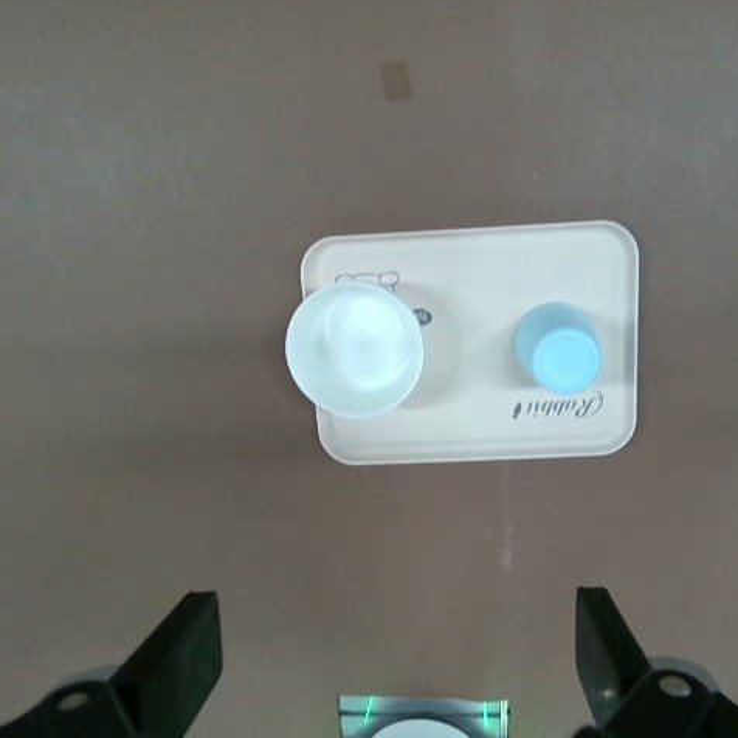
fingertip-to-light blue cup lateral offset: Right 10.2 cm.
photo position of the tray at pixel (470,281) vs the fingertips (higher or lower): Higher.
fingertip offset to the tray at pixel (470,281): Right 3.9 cm, up 11.1 cm, forward 40.0 cm.
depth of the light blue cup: 47.4 cm.
